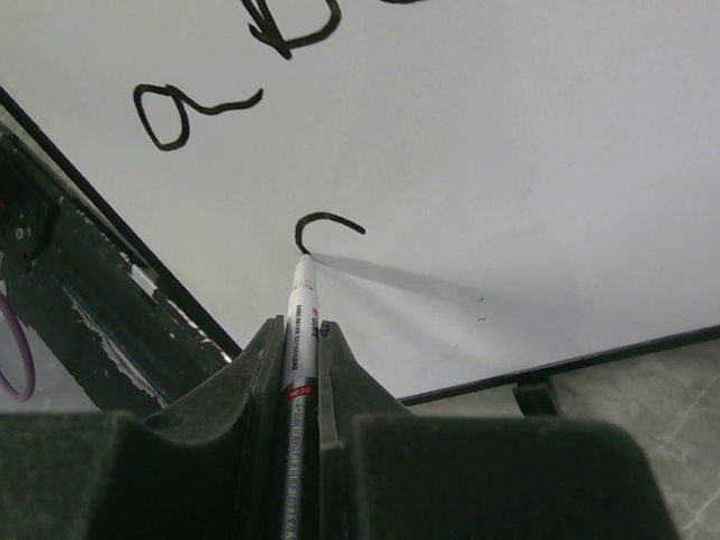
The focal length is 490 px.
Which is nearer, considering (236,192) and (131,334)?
(236,192)

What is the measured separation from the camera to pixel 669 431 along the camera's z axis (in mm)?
209

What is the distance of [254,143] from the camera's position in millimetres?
172

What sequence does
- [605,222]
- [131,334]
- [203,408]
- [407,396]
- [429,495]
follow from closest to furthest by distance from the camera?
[429,495] → [203,408] → [605,222] → [407,396] → [131,334]

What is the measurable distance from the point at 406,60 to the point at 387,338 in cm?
11.5

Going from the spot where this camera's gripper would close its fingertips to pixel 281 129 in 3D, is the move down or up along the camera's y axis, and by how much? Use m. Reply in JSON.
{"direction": "up", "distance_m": 0.067}

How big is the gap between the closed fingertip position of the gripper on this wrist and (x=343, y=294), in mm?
58

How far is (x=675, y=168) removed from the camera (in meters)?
0.152

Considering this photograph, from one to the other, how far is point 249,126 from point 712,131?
5.54 inches

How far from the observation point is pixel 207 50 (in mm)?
154

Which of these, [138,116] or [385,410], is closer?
[385,410]

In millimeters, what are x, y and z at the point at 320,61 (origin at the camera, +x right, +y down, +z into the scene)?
(-13, -65, 151)

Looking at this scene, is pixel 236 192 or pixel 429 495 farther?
pixel 236 192

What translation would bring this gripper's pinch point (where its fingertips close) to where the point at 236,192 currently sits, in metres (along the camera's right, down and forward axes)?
(-0.031, -0.048, 0.038)

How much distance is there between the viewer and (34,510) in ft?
0.095

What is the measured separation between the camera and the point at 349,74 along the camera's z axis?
15.2 cm

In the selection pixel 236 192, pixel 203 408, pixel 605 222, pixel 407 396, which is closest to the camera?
pixel 203 408

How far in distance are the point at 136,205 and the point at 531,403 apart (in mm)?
181

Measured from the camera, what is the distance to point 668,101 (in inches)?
5.56

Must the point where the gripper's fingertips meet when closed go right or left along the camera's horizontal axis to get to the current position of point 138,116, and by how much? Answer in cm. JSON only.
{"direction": "left", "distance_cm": 6.4}

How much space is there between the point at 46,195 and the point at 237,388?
0.397m

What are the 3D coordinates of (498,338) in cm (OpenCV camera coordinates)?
(5.6, 2.8, 20.4)

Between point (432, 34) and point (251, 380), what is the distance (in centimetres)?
10.9

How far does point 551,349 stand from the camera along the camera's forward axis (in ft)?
0.663

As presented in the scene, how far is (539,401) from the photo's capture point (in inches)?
7.94

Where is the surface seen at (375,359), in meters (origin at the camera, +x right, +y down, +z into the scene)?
(0.006, 0.041, 0.224)

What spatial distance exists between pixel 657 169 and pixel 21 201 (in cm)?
45.6
